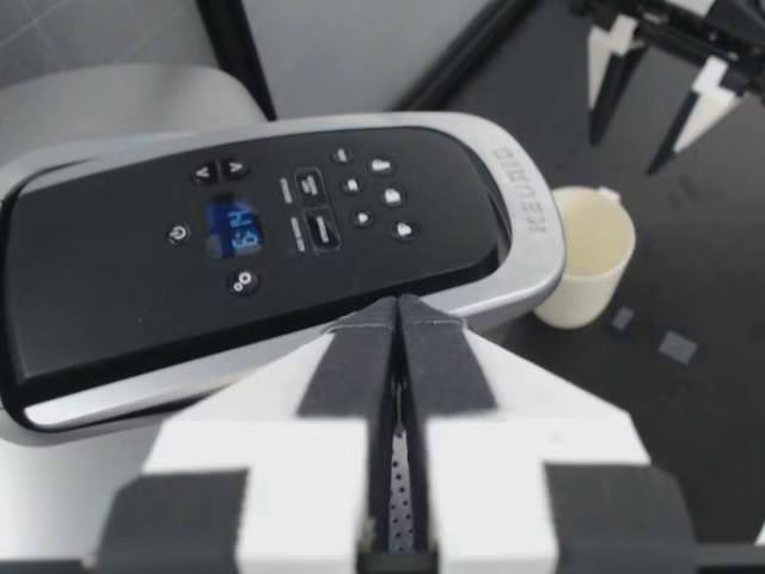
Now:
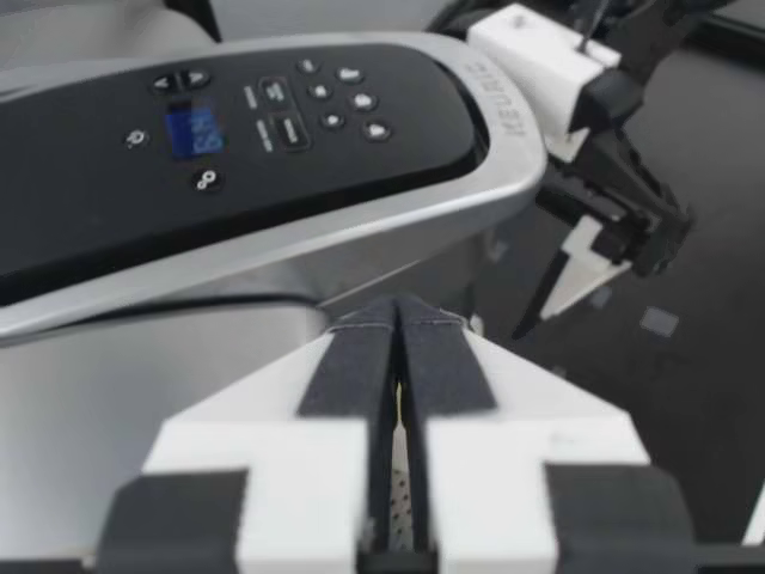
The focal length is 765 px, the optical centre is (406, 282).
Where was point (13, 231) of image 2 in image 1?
[65, 327]
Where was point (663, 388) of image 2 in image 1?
[677, 415]
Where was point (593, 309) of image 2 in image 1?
[615, 331]
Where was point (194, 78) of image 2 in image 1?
[234, 168]
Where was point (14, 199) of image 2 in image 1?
[66, 293]
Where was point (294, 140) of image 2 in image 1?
[326, 239]
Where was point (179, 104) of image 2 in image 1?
[220, 196]
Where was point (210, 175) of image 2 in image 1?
[246, 276]
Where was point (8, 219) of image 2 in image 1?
[61, 314]
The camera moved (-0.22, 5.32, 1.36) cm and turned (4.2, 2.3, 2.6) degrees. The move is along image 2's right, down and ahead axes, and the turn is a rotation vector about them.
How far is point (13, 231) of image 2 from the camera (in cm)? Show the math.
Same point in image 1: (65, 327)
Lens distortion: small
Without the rotation = (65, 327) rotated by (-4.2, -2.3, -2.6) degrees = (28, 402)
Parallax in y = 402 - 231 = 171 px
Pixels from centre = 402 - 282 = 120 px
Depth = (focal length * move down - pixels from centre * move ahead) / parallax = (765 * 5.32 - 120 * 1.36) / 171 = (4069.8 - 163.2) / 171 = 3906.6 / 171 = 22.8 cm
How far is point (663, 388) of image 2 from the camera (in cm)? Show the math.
Same point in image 1: (677, 415)
Lens distortion: small
Without the rotation = (677, 415) rotated by (-4.2, -2.3, -2.6) degrees = (654, 460)
Parallax in y = 460 - 388 = 72 px
Pixels from centre = 460 - 282 = 178 px
Depth = (focal length * move down - pixels from centre * move ahead) / parallax = (765 * 5.32 - 178 * 1.36) / 72 = (4069.8 - 242.08) / 72 = 3827.72 / 72 = 53.2 cm
